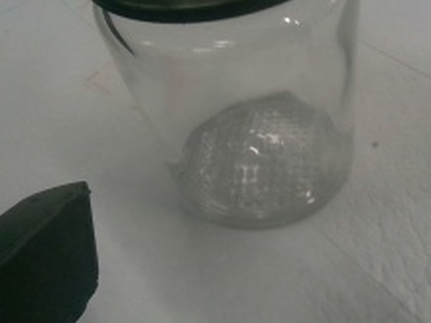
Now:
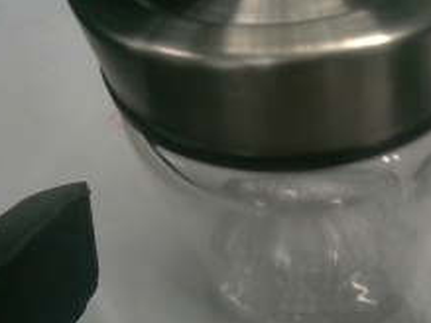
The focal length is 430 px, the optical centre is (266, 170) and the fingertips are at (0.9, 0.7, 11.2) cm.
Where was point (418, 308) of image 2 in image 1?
[352, 195]
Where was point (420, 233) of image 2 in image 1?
[353, 139]
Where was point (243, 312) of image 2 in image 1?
[209, 211]
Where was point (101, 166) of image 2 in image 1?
[84, 119]
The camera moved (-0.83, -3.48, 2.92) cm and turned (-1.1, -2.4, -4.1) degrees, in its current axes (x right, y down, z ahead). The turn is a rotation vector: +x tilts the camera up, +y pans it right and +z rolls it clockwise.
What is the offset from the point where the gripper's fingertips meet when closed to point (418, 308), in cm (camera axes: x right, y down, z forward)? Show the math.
In image 1: (352, 195)
Lens distortion: small
Without the rotation = (352, 195) rotated by (1.1, 2.4, 4.1) degrees = (369, 194)
Parallax in y = 194 - 308 = -114 px
Pixels from centre = 194 - 170 = 24 px
Depth = (focal length × move down - pixels from centre × move ahead) / parallax = (430 × (-3.48) - 24 × 2.92) / (-114) = (-1496.4 - 70.08) / (-114) = -1566.48 / (-114) = 13.7 cm
Right of the camera = (x - centre x) × depth / focal length = (418 - 266) × 13.7 / 430 = 4.8 cm
Down from the camera = (y - centre y) × depth / focal length = (308 - 170) × 13.7 / 430 = 4.4 cm
From the fingertips = (right, down, depth) - fingertips = (4.8, 4.4, 13.7) - (0.9, 0.7, 11.2) = (3.9, 3.7, 2.5) cm
If I closed now, would that point be between the fingertips? no
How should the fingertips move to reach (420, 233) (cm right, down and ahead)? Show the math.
In image 1: (353, 139)
Lens distortion: small
Without the rotation = (353, 139) rotated by (1.1, 2.4, 4.1) degrees = (374, 137)
Parallax in y = 137 - 233 = -96 px
Pixels from centre = 137 - 170 = -33 px
Depth = (focal length × move down - pixels from centre × move ahead) / parallax = (430 × (-3.48) - (-33) × 2.92) / (-96) = (-1496.4 - (-96.36)) / (-96) = -1400.04 / (-96) = 14.6 cm
Right of the camera = (x - centre x) × depth / focal length = (420 - 266) × 14.6 / 430 = 5.2 cm
Down from the camera = (y - centre y) × depth / focal length = (233 - 170) × 14.6 / 430 = 2.1 cm
From the fingertips = (right, down, depth) - fingertips = (5.2, 2.1, 14.6) - (0.9, 0.7, 11.2) = (4.3, 1.4, 3.4) cm
If I closed now, would that point be between the fingertips? no
